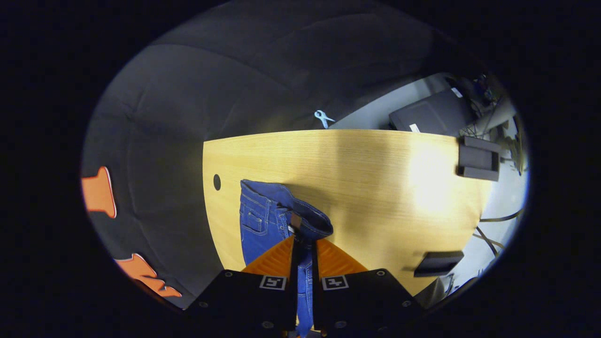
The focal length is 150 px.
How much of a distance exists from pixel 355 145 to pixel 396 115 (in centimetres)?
45.6

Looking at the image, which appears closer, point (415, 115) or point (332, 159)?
point (332, 159)

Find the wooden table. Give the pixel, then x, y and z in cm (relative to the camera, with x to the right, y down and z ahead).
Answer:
[375,188], at (9.7, 2.3, 17.9)

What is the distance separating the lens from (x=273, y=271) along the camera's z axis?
0.245ft

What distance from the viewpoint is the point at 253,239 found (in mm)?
311

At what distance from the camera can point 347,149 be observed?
20.0cm

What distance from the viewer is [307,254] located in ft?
0.377

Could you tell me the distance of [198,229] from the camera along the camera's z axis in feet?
1.524

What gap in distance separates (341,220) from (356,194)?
0.051 meters

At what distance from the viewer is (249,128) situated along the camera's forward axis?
2.002ft

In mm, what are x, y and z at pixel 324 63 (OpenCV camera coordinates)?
(100, -549, 492)

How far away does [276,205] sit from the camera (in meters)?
0.264

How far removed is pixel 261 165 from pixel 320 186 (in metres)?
0.137

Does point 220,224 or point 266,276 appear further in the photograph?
point 220,224

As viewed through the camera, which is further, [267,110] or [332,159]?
[267,110]

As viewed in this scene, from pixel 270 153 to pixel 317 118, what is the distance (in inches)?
27.32

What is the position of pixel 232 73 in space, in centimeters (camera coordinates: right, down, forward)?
(-24.9, -40.4, 38.4)

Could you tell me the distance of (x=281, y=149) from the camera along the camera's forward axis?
0.266 m
